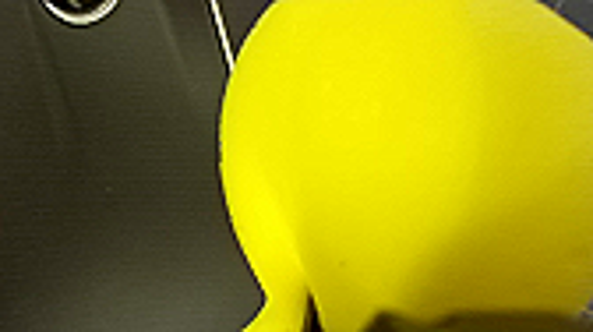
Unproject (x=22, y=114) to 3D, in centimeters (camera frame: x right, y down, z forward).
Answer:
(-13.6, -2.8, 15.7)

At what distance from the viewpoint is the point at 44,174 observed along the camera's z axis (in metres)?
0.156

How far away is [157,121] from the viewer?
5.48 inches

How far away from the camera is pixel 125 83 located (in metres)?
0.142

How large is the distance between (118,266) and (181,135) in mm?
72

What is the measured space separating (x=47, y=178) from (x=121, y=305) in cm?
7.4

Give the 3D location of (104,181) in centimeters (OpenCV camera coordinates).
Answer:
(-8.8, 0.6, 14.8)

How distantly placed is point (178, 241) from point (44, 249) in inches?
3.09

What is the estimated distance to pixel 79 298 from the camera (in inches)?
6.12

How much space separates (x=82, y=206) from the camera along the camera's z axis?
0.151 m

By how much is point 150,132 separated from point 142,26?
0.155 feet

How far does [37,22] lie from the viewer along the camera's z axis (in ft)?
0.493

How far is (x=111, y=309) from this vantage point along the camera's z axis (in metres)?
0.152

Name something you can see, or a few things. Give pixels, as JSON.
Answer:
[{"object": "bright yellow sponge", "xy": [414, 167]}]

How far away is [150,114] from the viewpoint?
0.458 ft
